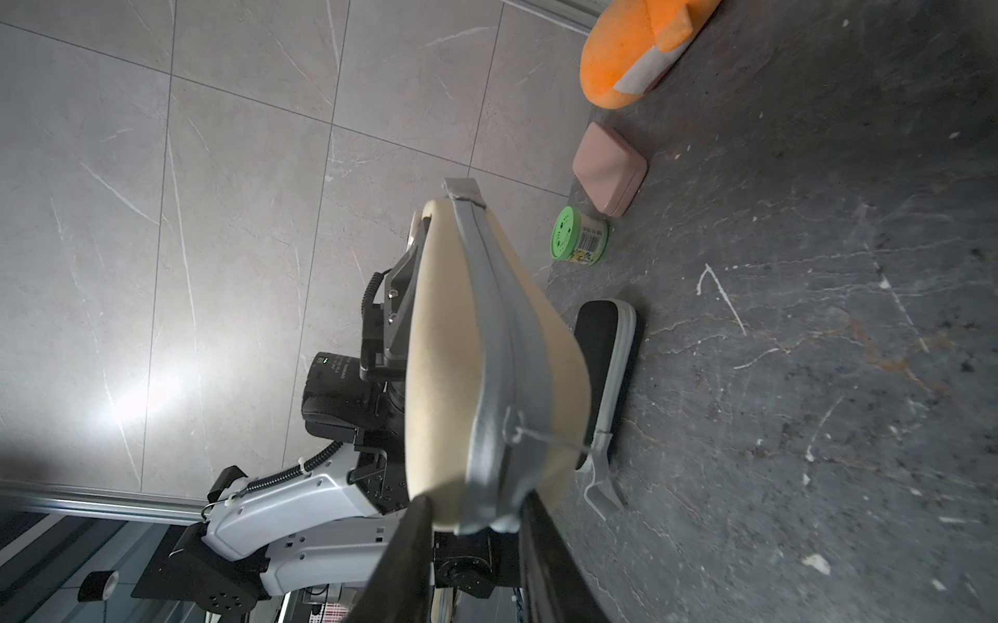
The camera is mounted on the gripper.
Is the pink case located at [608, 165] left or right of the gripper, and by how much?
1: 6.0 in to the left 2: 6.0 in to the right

2

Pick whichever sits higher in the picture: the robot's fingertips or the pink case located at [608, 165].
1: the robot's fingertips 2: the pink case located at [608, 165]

2

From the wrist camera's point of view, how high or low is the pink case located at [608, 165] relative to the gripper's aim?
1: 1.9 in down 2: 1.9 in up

2

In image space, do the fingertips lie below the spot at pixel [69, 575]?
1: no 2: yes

1

